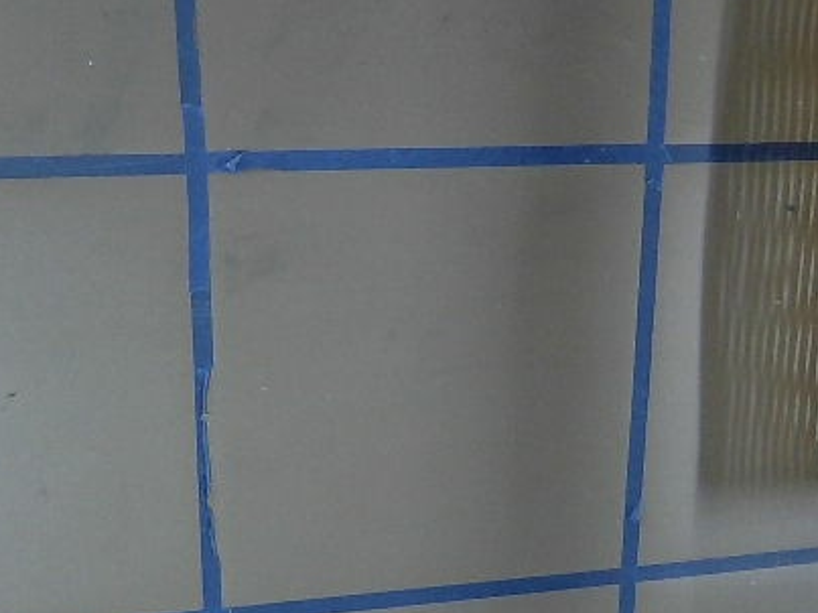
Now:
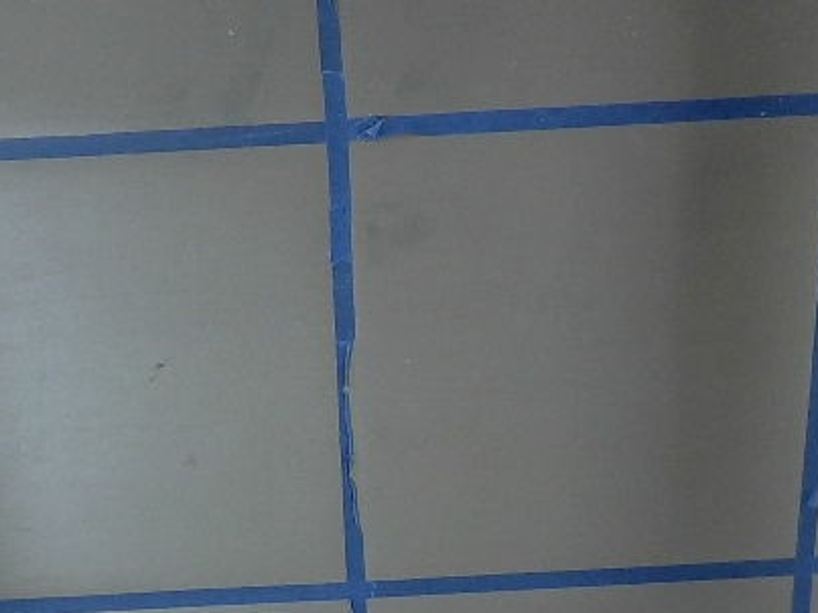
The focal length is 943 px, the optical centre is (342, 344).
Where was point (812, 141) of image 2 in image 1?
[630, 186]
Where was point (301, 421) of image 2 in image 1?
[157, 449]
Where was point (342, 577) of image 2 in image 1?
[198, 605]
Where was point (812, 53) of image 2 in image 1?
[629, 108]
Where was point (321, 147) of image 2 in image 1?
[181, 178]
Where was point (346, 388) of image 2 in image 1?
[203, 416]
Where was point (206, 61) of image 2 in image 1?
[64, 90]
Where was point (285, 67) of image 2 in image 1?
[144, 100]
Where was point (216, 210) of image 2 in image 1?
[72, 238]
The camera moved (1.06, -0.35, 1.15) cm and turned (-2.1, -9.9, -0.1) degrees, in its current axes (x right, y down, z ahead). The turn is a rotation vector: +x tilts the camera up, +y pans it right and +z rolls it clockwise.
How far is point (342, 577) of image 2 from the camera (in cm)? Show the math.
Same point in image 1: (198, 605)
Lens distortion: small
Without the rotation = (198, 605) rotated by (2.1, 9.9, 0.1) degrees = (362, 565)
Disparity in x = 362 - 342 = 20 px
Pixels from centre = 362 - 342 = 20 px
Depth = (focal length · move right - pixels from centre · move ahead) / disparity = (943 · 1.06 - 20 · 1.15) / 20 = (999.58 - 23) / 20 = 976.58 / 20 = 48.8 cm
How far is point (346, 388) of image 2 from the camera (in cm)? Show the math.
Same point in image 1: (203, 416)
Lens distortion: small
Without the rotation = (203, 416) rotated by (2.1, 9.9, 0.1) degrees = (367, 381)
Disparity in x = 367 - 346 = 21 px
Pixels from centre = 367 - 342 = 25 px
Depth = (focal length · move right - pixels from centre · move ahead) / disparity = (943 · 1.06 - 25 · 1.15) / 21 = (999.58 - 28.75) / 21 = 970.83 / 21 = 46.2 cm
